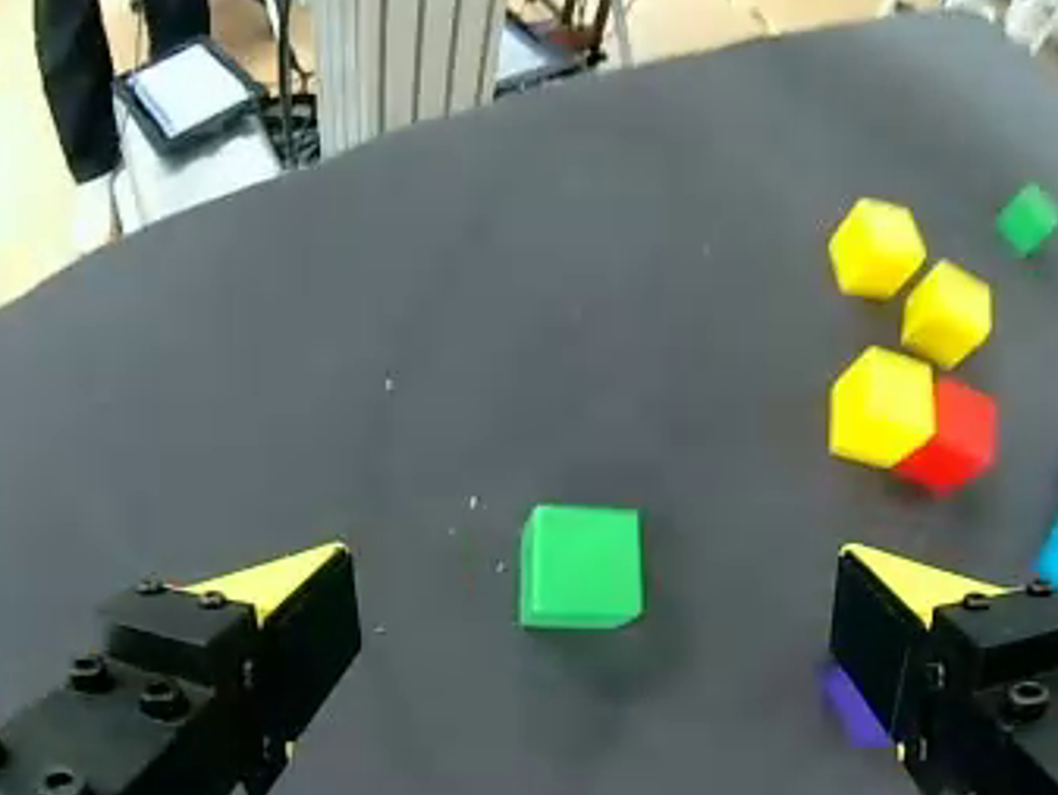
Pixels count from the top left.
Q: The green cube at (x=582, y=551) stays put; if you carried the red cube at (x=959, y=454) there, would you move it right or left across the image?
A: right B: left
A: B: left
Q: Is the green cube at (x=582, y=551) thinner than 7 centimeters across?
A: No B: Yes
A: B: Yes
